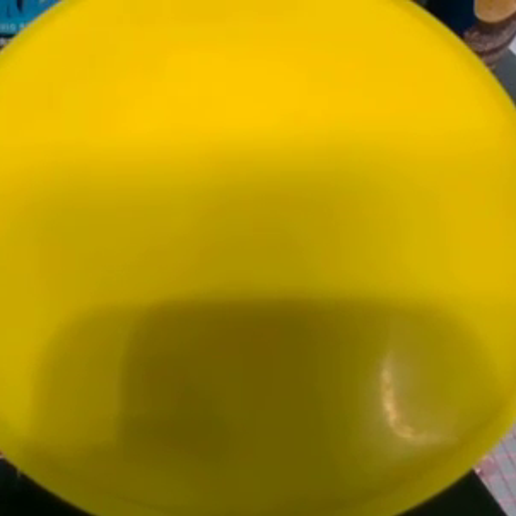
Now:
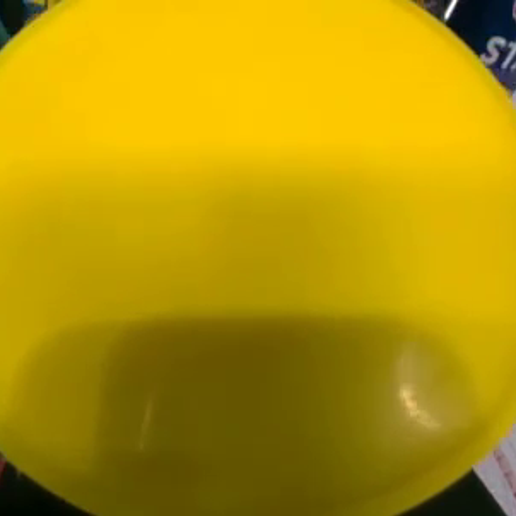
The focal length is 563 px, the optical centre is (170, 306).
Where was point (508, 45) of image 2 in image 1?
out of view
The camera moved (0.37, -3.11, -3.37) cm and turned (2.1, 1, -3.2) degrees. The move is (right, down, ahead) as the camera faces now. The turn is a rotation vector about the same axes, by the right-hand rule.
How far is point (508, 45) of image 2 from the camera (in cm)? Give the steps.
In image 1: out of view, so can't triangulate
Depth by eye ≈ 37.3 cm
